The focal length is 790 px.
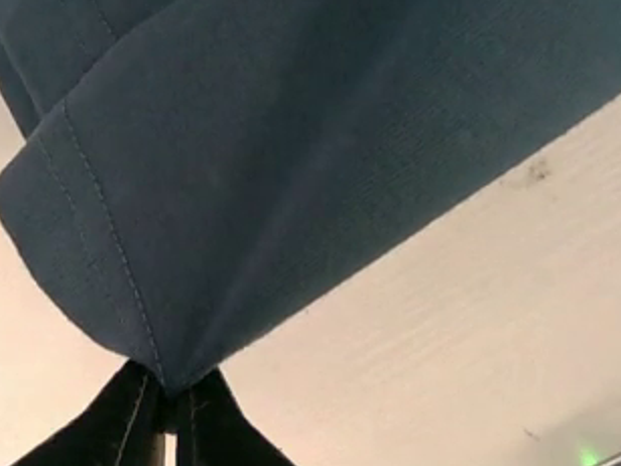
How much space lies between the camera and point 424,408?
298mm

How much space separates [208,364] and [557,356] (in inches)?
7.54

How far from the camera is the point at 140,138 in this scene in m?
0.158

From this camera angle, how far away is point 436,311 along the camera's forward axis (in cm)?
27.2

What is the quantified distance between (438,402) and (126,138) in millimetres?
182

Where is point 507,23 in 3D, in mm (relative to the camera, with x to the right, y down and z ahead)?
(37, -40, 158)

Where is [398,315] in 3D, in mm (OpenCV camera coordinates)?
(29, 28, 272)

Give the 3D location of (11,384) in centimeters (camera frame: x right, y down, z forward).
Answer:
(-10.8, 5.5, 27.2)

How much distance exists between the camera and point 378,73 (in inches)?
6.15

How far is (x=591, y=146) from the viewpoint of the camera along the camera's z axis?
24.3 cm

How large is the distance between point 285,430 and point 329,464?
27mm

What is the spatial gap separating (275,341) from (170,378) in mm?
154

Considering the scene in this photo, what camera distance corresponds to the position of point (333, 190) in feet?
0.489

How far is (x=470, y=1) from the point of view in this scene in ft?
0.520

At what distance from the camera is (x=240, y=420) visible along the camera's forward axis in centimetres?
10.5

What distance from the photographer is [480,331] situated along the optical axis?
280 millimetres

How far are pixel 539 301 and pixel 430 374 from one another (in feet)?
0.149
